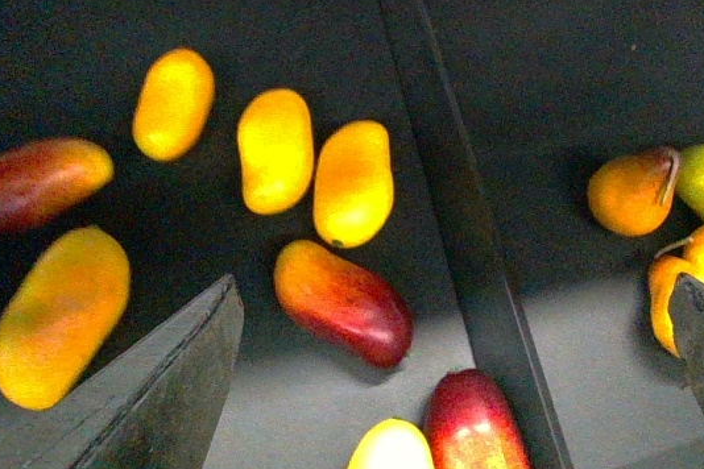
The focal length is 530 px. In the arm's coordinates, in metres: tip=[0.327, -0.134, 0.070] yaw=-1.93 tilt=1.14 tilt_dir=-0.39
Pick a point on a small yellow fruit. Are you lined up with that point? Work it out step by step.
Small yellow fruit: at (393, 452)
Spot straight below the gripper: (371, 462)
Gap right in the image ≈ 0.014 m
Gap up in the image ≈ 0.006 m
Image right, in the arm's axes = (cos(yaw), sin(yaw)) = (cos(-1.93), sin(-1.93)) = (-0.352, -0.936)
Image up, in the arm's axes = (-sin(yaw), cos(yaw)) = (0.936, -0.352)
Move = gap right · image right + gap up · image up = 0.014 · (-0.352, -0.936) + 0.006 · (0.936, -0.352) = (0.001, -0.015) m
New position = tip + move = (0.327, -0.134) + (0.001, -0.015) = (0.328, -0.149) m
Length of the move = √(0.001² + (-0.015)²) = 0.015 m
Lined up (within 0.02 m)? 0.015 < 0.02, so yes
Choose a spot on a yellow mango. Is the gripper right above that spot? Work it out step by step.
Yellow mango: at (65, 310)
Spot straight below the gripper: (371, 462)
Gap right in the image ≈ -0.208 m
Gap up in the image ≈ 0.083 m
Image right, in the arm's axes = (cos(yaw), sin(yaw)) = (cos(-1.93), sin(-1.93)) = (-0.352, -0.936)
Image up, in the arm's axes = (-sin(yaw), cos(yaw)) = (0.936, -0.352)
Move = gap right · image right + gap up · image up = -0.208 · (-0.352, -0.936) + 0.083 · (0.936, -0.352) = (0.151, 0.165) m
New position = tip + move = (0.327, -0.134) + (0.151, 0.165) = (0.478, 0.031) m
Length of the move = √(0.151² + 0.165²) = 0.224 m
Lined up (within 0.02 m)? 0.224 ≥ 0.02, so no
